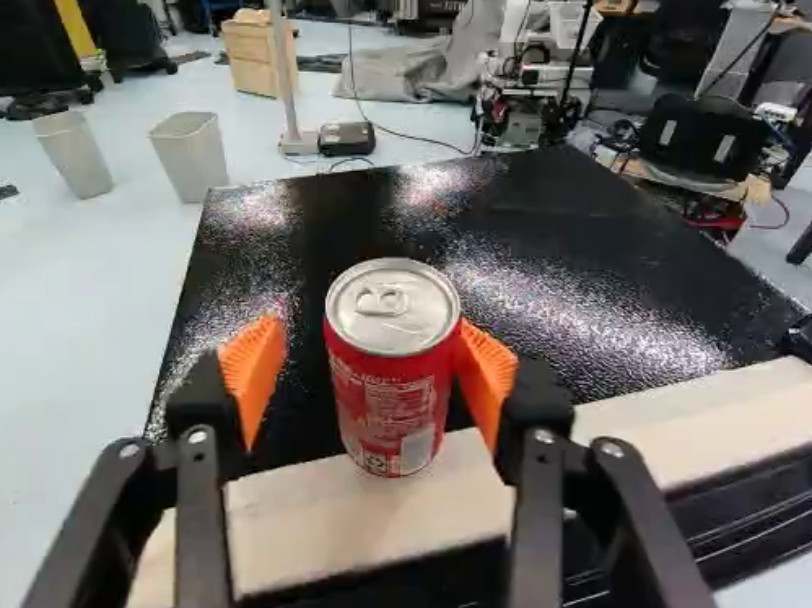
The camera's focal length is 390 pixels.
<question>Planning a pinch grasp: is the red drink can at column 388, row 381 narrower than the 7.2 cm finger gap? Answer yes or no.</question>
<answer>Yes.</answer>
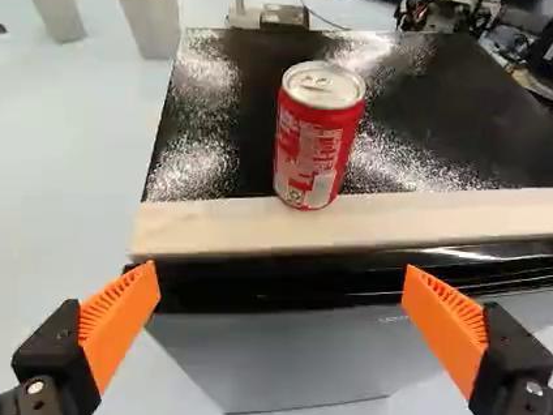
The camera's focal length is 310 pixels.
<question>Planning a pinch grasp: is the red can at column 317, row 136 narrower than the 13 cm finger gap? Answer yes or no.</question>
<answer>Yes.</answer>
